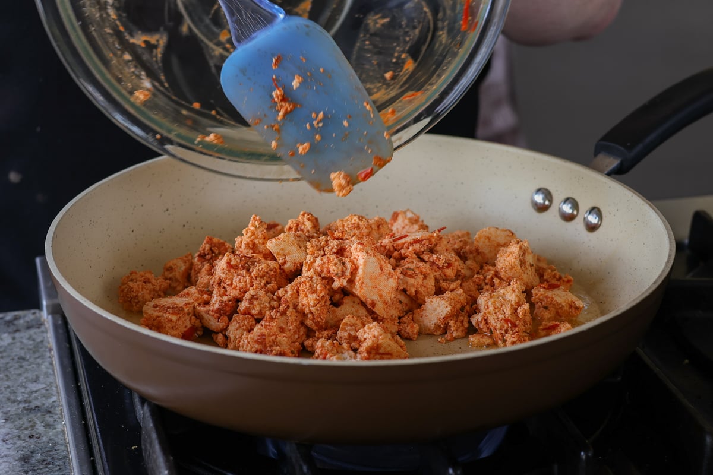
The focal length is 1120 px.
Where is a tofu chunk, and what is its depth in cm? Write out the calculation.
Position in the image: (373, 281)
Edge pixels: (356, 242), (389, 318)
Span in the image = sqrt((389 - 356)**2 + (318 - 242)**2) = 83 px
Actual span ~ 4.1 cm
Depth = focal length * actual span / span in the image = 1120 * 4.1 / 83 = 55.3 cm
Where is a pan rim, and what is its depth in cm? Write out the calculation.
Position in the image: (366, 364)
Edge pixels: (62, 287), (665, 278)
Span in the image = sqrt((665 - 62)**2 + (287 - 278)**2) = 603 px
Actual span ~ 24.3 cm
Depth = focal length * actual span / span in the image = 1120 * 24.3 / 603 = 45.1 cm
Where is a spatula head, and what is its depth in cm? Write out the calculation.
Position in the image: (308, 104)
Edge pixels: (252, 38), (369, 176)
Span in the image = sqrt((369 - 252)**2 + (176 - 38)**2) = 181 px
Actual span ~ 8.6 cm
Depth = focal length * actual span / span in the image = 1120 * 8.6 / 181 = 53.2 cm
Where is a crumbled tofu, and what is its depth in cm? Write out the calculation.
Position in the image: (354, 288)
Edge pixels: (119, 292), (568, 288)
Span in the image = sqrt((568 - 119)**2 + (292 - 288)**2) = 449 px
Actual span ~ 22.8 cm
Depth = focal length * actual span / span in the image = 1120 * 22.8 / 449 = 56.9 cm
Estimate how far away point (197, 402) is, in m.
0.465
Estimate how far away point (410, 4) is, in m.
0.599
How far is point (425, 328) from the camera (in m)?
0.572
